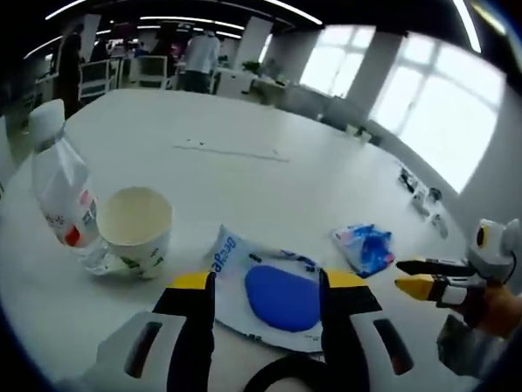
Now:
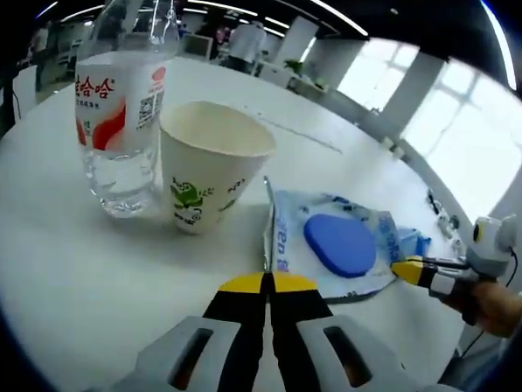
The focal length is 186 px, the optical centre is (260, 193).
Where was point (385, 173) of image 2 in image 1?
[344, 168]
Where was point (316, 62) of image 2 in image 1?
[275, 58]
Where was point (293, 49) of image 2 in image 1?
[250, 50]
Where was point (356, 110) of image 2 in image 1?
[319, 101]
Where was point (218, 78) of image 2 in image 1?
[166, 109]
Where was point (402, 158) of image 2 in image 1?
[371, 141]
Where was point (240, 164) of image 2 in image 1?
[147, 245]
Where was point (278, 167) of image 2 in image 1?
[214, 203]
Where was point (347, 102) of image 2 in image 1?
[309, 94]
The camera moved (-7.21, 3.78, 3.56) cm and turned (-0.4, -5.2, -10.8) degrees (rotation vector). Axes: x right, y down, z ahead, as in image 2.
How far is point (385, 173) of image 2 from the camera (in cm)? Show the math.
Same point in image 1: (344, 168)
Lens distortion: too large to triangulate
Depth ≈ 53.0 cm
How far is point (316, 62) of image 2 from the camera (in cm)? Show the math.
Same point in image 1: (275, 58)
Lens distortion: too large to triangulate
Depth ≈ 446.1 cm
